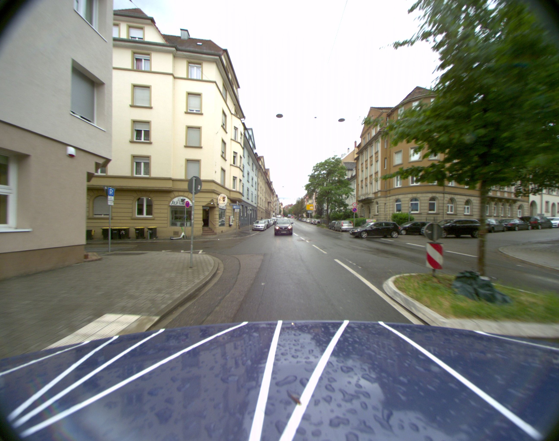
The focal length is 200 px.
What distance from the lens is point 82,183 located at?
21.4ft

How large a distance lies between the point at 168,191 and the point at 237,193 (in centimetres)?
846

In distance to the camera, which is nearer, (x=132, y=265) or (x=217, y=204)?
(x=132, y=265)

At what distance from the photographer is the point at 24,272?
515 centimetres

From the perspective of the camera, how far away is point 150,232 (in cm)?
1723

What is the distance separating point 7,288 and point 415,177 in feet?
31.7

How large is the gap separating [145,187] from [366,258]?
18.5m

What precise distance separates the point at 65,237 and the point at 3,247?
4.28 feet

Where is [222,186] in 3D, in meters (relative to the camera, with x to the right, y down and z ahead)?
(-6.19, -3.92, 21.01)

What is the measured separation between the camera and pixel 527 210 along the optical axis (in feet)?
108

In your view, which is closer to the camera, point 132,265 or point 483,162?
point 483,162

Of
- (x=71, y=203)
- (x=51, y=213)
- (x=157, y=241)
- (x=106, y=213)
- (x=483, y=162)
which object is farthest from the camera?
(x=106, y=213)

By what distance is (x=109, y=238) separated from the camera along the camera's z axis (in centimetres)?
1689

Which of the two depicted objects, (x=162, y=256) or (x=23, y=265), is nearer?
(x=23, y=265)

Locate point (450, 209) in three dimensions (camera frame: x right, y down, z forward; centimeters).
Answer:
(2234, -168, 2588)

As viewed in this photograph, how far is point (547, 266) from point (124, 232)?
25753mm

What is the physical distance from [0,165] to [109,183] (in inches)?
569

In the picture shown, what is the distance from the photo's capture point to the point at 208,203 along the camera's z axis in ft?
60.7

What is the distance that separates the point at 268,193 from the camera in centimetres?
7078

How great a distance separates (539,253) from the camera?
10286 millimetres

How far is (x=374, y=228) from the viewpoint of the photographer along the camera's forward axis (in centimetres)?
1668

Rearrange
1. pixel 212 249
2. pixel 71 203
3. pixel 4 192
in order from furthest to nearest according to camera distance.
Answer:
pixel 212 249, pixel 71 203, pixel 4 192

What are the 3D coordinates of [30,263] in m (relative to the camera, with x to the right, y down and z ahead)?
(-6.73, 1.10, 5.28)
